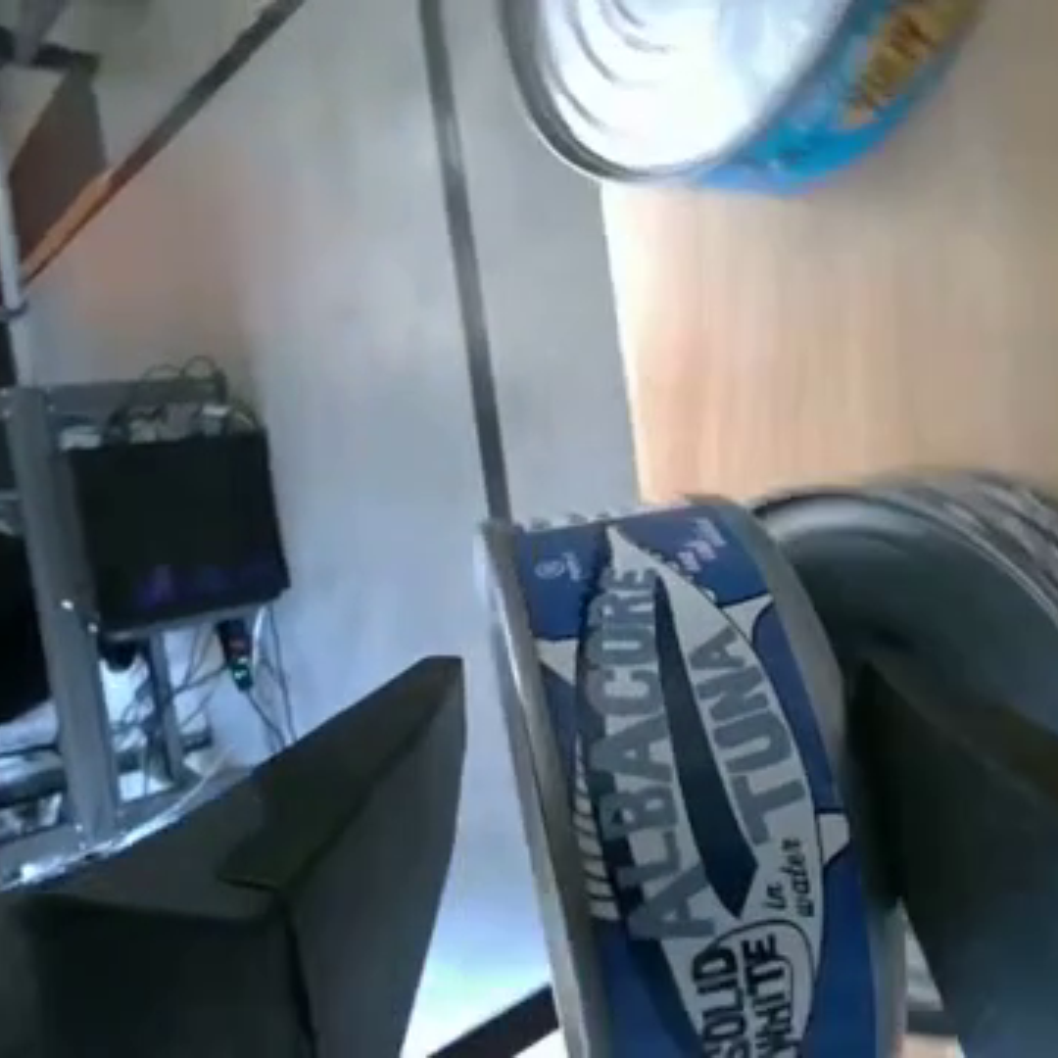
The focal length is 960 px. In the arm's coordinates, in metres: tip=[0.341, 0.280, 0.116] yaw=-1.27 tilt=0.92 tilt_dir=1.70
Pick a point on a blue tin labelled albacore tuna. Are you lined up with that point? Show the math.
Blue tin labelled albacore tuna: at (689, 771)
Spot straight below the gripper: (673, 703)
Offset right in the image ~ 0.012 m
Offset up in the image ~ -0.001 m
Image right, in the arm's axes = (cos(yaw), sin(yaw)) = (cos(-1.27), sin(-1.27)) = (0.296, -0.955)
Image up, in the arm's axes = (-sin(yaw), cos(yaw)) = (0.955, 0.296)
Move = offset right * image right + offset up * image up = 0.012 * (0.296, -0.955) + (-0.001) * (0.955, 0.296) = (0.003, -0.012) m
Target = tip + move = (0.341, 0.280) + (0.003, -0.012) = (0.344, 0.268) m
Distance to move = sqrt(0.003**2 + (-0.012)**2) = 0.012 m
Lined up (within 0.02 m)? 0.012 < 0.02, so yes
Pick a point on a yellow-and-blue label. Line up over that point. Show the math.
Yellow-and-blue label: at (844, 107)
Spot straight below the gripper: (673, 703)
Offset right in the image ~ -0.025 m (measured in the arm's xy plane; from this camera angle, the point appears right of the landing spot)
Offset up in the image ~ 0.076 m
Image right, in the arm's axes = (cos(yaw), sin(yaw)) = (cos(-1.27), sin(-1.27)) = (0.296, -0.955)
Image up, in the arm's axes = (-sin(yaw), cos(yaw)) = (0.955, 0.296)
Move = offset right * image right + offset up * image up = -0.025 * (0.296, -0.955) + 0.076 * (0.955, 0.296) = (0.065, 0.046) m
Target = tip + move = (0.341, 0.280) + (0.065, 0.046) = (0.406, 0.326) m
Distance to move = sqrt(0.065**2 + 0.046**2) = 0.080 m
Lined up before moving (within 0.02 m)? 0.080 >= 0.02, so no
